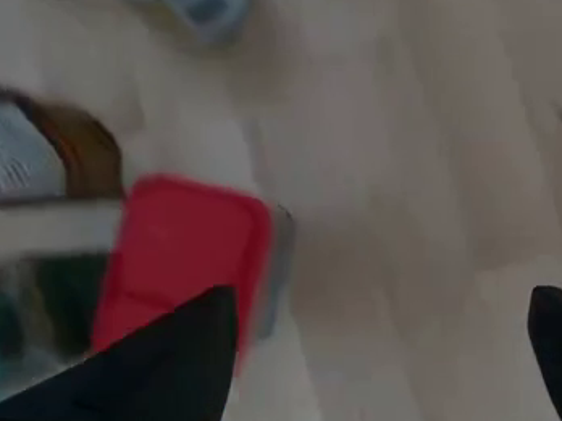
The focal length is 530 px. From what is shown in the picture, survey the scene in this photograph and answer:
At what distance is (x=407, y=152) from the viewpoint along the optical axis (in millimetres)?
239

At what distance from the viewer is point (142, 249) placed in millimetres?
169

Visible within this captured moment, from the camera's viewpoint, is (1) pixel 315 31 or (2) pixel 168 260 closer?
(2) pixel 168 260

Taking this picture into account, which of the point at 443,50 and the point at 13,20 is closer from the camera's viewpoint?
the point at 443,50

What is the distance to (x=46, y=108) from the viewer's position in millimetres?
229

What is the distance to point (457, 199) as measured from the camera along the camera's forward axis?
0.235m

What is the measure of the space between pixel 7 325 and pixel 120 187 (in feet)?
0.345

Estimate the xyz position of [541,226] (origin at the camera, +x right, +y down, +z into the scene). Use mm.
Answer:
(119, 7, 229)

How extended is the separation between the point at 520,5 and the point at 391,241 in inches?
4.94

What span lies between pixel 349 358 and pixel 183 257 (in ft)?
0.356

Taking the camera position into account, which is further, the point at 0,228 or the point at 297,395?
the point at 0,228

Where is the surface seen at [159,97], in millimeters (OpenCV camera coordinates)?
(-57, -53, 255)

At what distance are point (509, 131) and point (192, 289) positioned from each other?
16.0 cm

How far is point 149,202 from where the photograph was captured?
0.170 metres

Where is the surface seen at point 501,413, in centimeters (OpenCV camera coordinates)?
(10.0, 9.3, 22.7)

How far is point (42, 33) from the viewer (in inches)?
10.42

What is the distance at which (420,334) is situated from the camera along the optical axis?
0.768 ft

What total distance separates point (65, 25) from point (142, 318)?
0.167m

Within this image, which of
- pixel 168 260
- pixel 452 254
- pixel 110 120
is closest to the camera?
pixel 168 260

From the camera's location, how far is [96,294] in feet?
0.668

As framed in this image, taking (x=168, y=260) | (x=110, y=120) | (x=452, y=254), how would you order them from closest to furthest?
(x=168, y=260)
(x=452, y=254)
(x=110, y=120)

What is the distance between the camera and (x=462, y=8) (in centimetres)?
23.8

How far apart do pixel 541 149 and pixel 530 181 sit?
16 mm
